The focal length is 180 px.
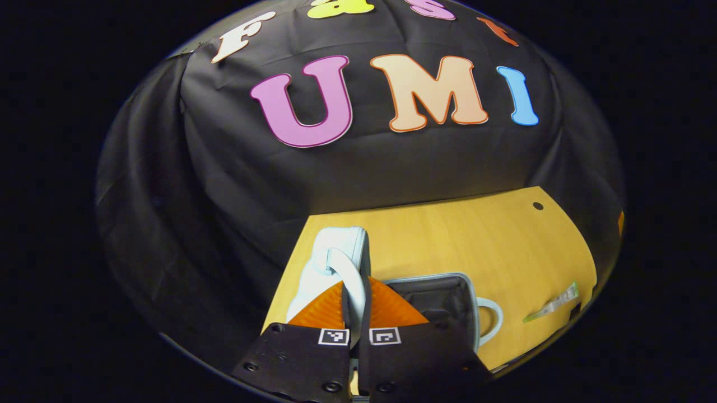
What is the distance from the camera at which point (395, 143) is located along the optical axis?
48.9cm

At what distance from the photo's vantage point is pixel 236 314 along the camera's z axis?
505 millimetres

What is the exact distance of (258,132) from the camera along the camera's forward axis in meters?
0.483

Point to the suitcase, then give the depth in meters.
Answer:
(437, 305), 0.322 meters

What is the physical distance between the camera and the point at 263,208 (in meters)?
0.693

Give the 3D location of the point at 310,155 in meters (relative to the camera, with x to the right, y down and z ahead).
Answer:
(-0.152, -0.183, 0.534)

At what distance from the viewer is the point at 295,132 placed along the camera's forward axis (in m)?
0.478

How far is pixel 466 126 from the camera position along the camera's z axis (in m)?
0.428

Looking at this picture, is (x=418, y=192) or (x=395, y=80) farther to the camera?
(x=418, y=192)

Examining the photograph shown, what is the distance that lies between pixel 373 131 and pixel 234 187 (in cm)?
60.0

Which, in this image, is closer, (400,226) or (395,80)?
(395,80)

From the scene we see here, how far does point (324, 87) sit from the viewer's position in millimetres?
373

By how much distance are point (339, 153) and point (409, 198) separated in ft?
0.997

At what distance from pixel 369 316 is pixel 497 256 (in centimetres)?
51.6

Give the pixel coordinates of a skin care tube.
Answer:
(552, 305)

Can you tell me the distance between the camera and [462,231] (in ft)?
1.671

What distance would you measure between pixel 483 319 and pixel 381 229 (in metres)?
0.452

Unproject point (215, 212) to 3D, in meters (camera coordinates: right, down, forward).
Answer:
(-0.618, 0.031, 0.598)

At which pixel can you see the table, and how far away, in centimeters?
(448, 240), 49.7 centimeters
